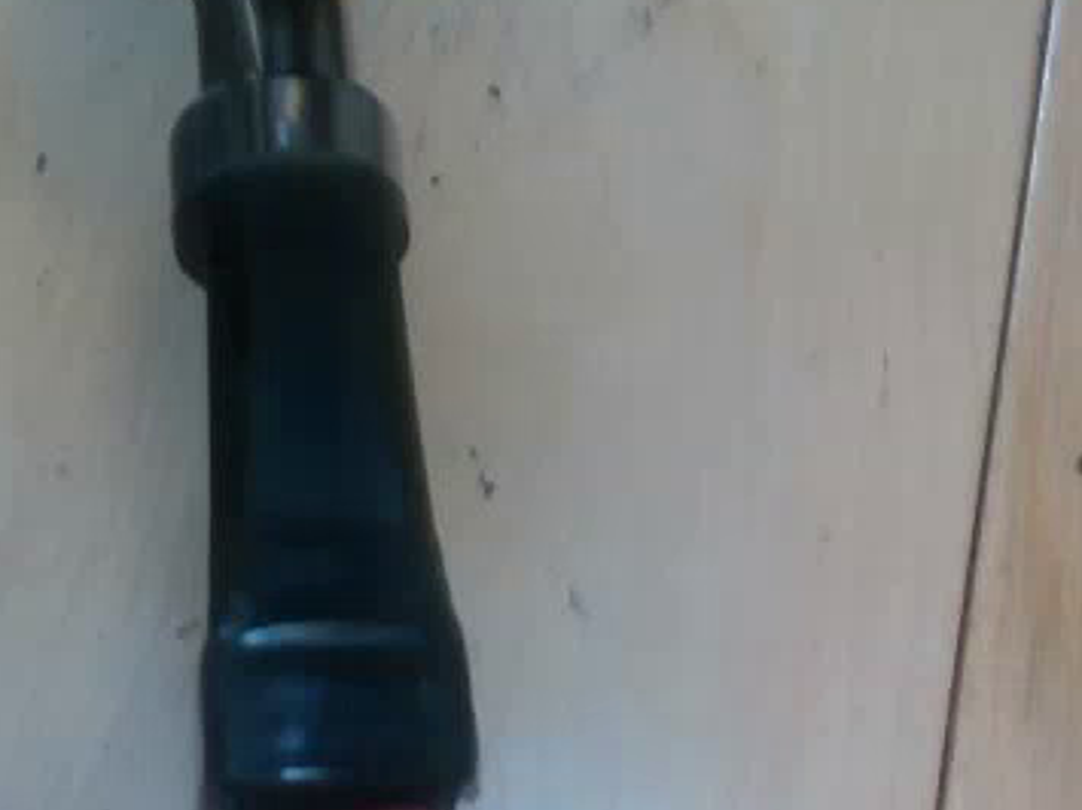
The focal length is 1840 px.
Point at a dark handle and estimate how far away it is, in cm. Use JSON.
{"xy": [333, 665], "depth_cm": 17.1}
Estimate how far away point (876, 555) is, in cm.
30.6
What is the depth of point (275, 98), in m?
0.19
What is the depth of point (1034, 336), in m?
0.32
